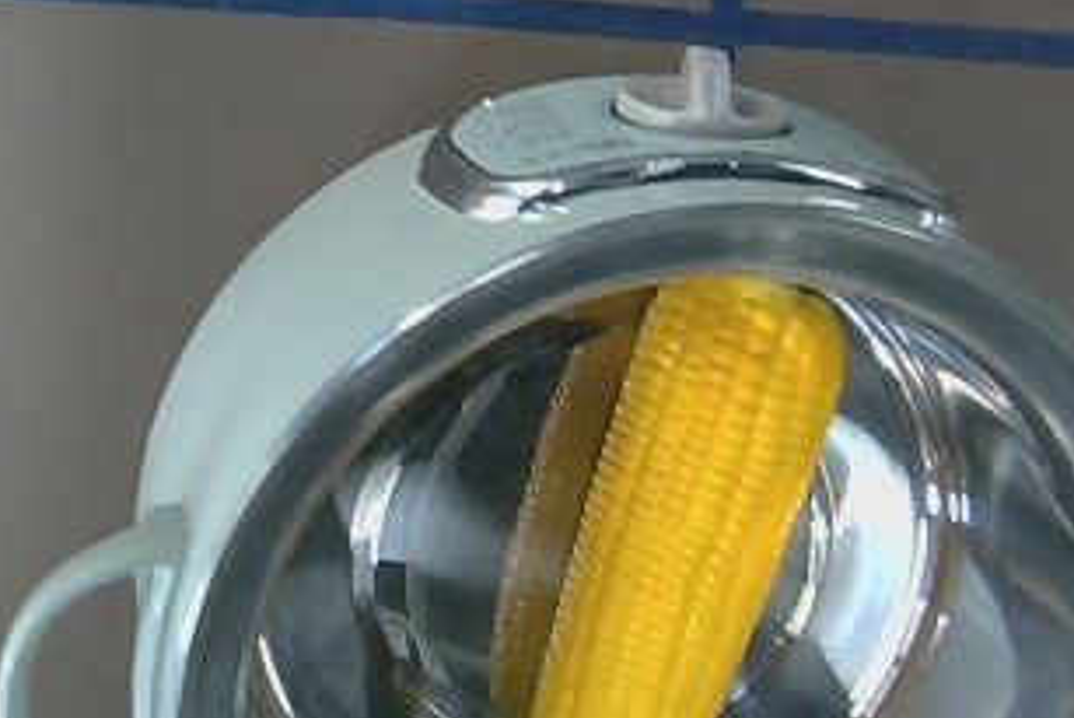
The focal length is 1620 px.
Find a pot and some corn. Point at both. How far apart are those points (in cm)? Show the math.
Pot: pixel (998, 569), depth ≈ 40.6 cm
Corn: pixel (732, 380), depth ≈ 37.2 cm
Difference across the image ≈ 9.2 cm
Depth difference = 40.6 - 37.2 = 3.4 cm
Distance = √(difference across the image² + depth difference²) = √(9.2² + 3.4²) = 9.8 cm
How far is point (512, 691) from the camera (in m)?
0.434
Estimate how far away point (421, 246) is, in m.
0.327
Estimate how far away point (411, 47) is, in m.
0.444
